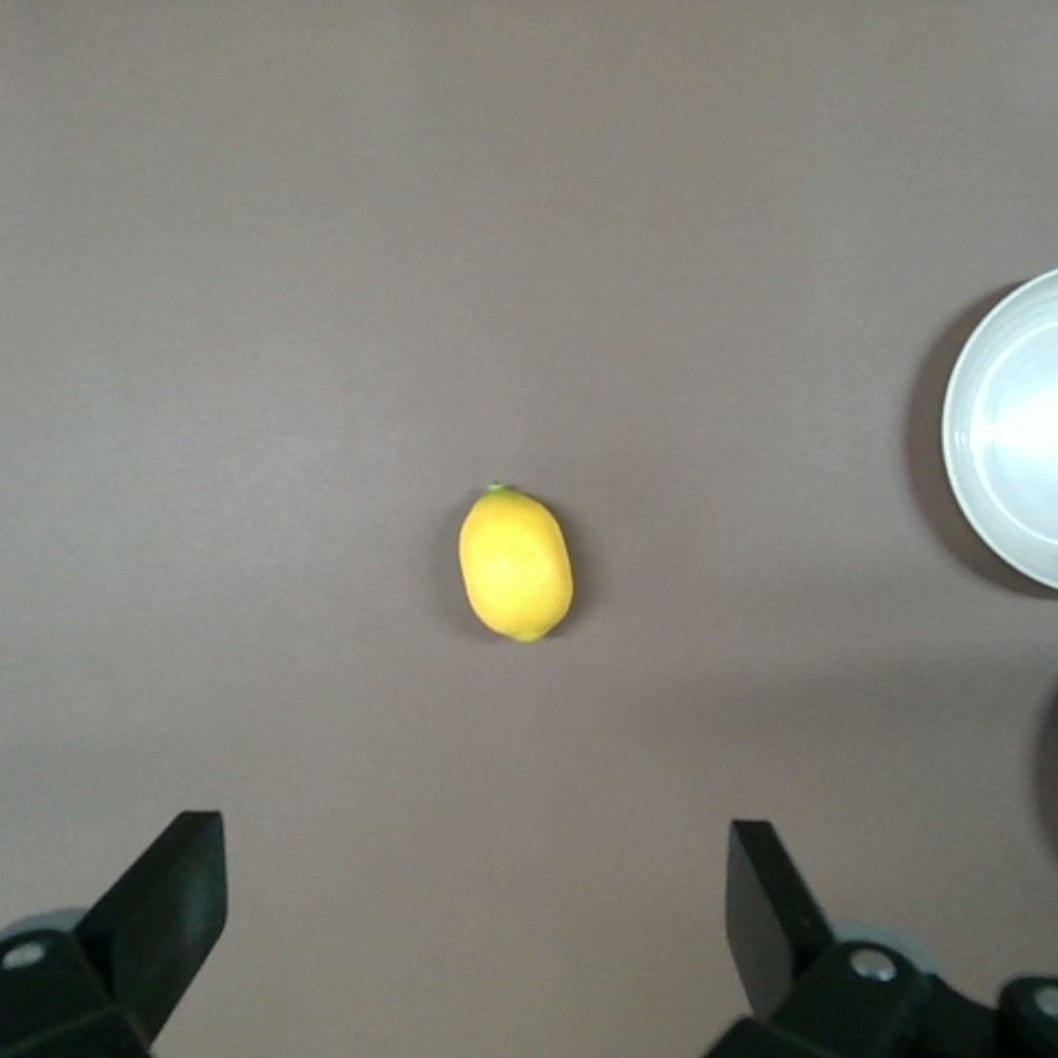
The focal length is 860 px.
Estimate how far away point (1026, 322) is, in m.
0.506
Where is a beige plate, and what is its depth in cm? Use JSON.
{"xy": [966, 441], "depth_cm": 50.9}
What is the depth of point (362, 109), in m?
0.527
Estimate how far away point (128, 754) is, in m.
0.540
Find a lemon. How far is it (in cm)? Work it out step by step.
Location: (519, 565)
Edges: (499, 482), (531, 642)
Apparent size = sqrt((531 - 499)^2 + (642 - 482)^2) = 163 px
Real size ≈ 9.4 cm
Depth = focal length * real size / apparent size = 860 * 9.4 / 163 = 49.6 cm
